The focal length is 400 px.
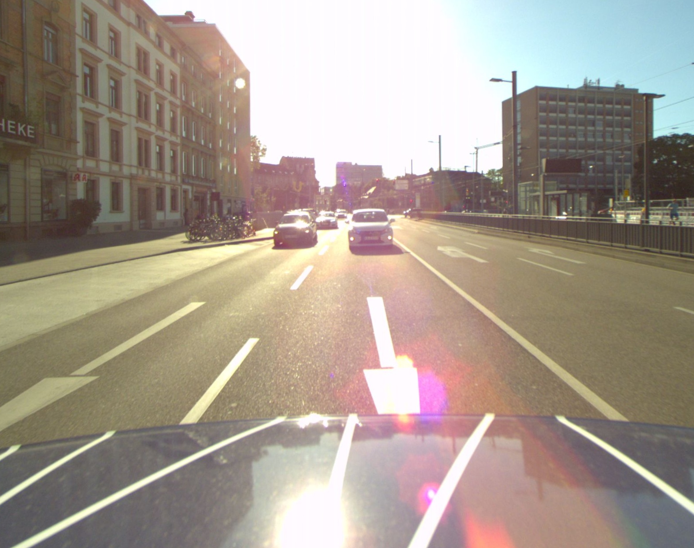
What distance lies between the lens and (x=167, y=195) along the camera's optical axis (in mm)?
33719

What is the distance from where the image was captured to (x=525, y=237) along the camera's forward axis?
64.5ft

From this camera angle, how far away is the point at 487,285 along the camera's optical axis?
27.4 ft

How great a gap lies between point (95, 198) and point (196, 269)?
1770 cm

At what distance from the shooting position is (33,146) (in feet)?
59.6

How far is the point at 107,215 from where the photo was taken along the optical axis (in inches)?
1019

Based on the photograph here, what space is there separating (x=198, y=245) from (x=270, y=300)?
1143cm

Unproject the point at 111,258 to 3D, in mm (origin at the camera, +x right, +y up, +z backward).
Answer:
(-7567, 533, -13183)

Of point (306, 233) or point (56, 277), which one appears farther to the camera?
point (306, 233)

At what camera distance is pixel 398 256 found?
13.1 meters

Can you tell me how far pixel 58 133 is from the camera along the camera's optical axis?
21117mm

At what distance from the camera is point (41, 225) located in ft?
66.6

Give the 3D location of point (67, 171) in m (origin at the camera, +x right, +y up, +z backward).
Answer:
(-15.32, 5.67, -21.82)

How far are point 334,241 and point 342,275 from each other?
10.4 meters

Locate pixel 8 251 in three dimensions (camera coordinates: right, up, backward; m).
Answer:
(-13.00, 0.93, -15.77)

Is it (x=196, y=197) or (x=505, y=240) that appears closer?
(x=505, y=240)

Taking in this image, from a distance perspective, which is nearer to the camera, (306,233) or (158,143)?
(306,233)

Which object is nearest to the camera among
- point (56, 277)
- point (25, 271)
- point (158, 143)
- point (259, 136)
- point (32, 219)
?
point (56, 277)

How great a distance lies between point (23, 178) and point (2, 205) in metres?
1.61

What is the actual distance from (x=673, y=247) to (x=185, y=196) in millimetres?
37115

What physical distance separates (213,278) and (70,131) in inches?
730

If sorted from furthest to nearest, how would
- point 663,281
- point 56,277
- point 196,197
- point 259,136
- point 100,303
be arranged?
point 259,136, point 196,197, point 56,277, point 663,281, point 100,303

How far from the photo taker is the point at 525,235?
66.4 ft
